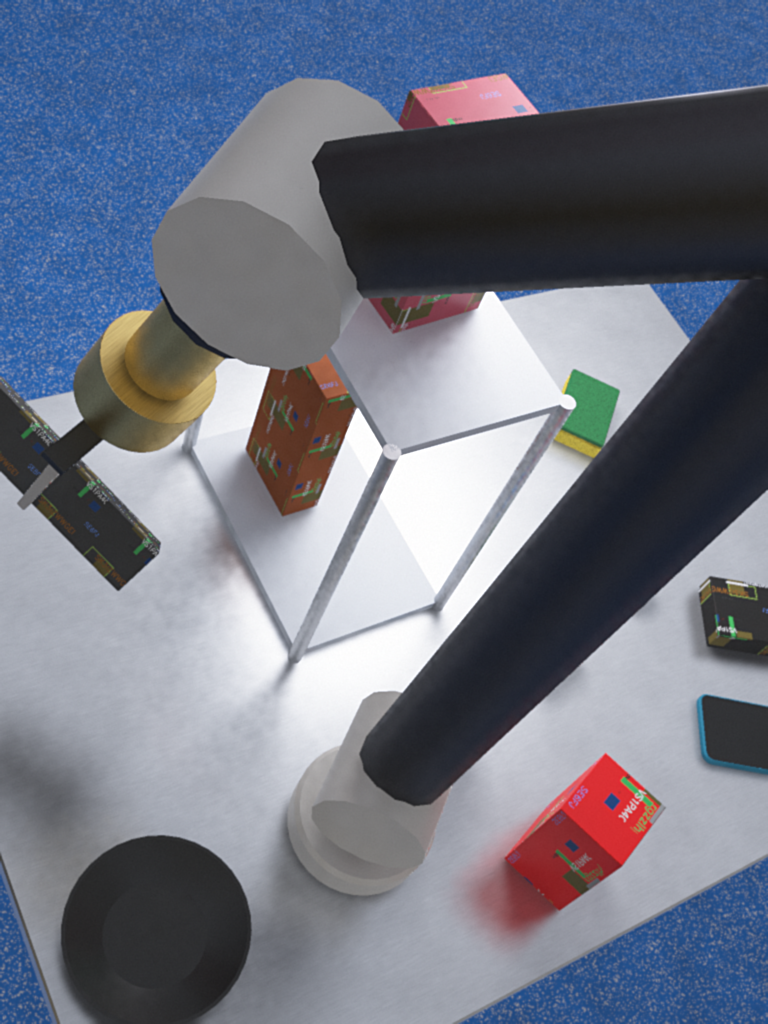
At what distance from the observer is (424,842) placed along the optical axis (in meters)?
0.886

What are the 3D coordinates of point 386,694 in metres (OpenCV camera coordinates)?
(0.002, 0.143, 0.937)

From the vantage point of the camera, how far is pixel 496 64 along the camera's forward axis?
9.514 ft

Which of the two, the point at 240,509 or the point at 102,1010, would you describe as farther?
the point at 240,509

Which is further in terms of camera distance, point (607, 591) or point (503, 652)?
point (503, 652)

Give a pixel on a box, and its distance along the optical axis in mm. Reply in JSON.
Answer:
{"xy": [299, 433], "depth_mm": 1072}

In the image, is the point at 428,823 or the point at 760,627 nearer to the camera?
the point at 428,823

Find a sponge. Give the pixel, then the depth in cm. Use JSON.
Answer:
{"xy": [588, 413], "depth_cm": 132.3}

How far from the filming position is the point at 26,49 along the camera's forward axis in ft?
8.113

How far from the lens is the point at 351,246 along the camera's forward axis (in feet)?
1.678

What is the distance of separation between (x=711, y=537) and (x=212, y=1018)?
573mm

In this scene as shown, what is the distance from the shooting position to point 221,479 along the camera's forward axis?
1162mm

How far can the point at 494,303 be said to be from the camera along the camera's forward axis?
94.3 cm

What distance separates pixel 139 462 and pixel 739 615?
621mm

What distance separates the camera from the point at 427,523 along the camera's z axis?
1.213 m

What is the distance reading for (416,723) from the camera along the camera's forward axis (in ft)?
2.629

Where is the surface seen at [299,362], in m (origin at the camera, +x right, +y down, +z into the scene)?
(-0.039, -0.069, 0.553)

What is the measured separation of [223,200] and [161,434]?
0.671 ft

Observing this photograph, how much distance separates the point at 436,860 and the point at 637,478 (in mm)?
564
